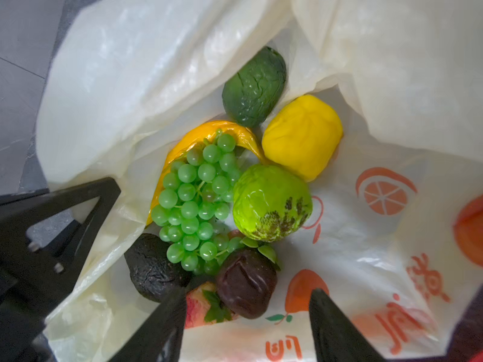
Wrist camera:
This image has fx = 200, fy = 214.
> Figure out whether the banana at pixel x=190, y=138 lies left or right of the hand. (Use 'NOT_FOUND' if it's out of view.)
Left.
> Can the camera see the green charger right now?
No.
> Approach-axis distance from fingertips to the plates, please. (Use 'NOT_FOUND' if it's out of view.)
NOT_FOUND
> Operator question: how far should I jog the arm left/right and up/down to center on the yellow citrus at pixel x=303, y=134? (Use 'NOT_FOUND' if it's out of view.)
Right: 5.0 cm and up: 4.3 cm.
